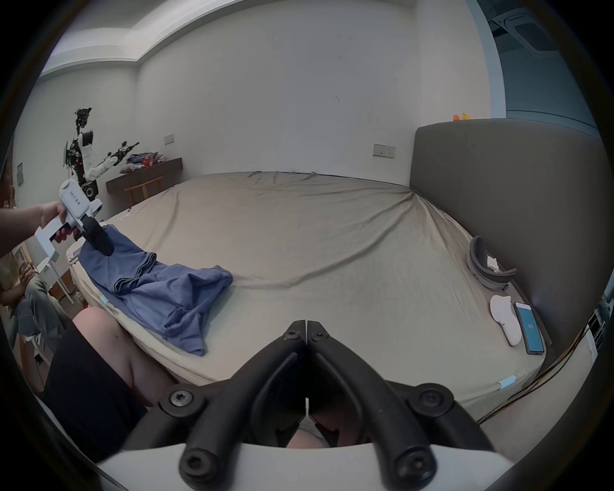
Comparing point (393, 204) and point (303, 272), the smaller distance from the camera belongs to point (303, 272).
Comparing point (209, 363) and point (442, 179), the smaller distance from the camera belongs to point (209, 363).
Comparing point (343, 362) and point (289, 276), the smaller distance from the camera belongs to point (343, 362).
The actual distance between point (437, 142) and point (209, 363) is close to 130.5 centimeters.
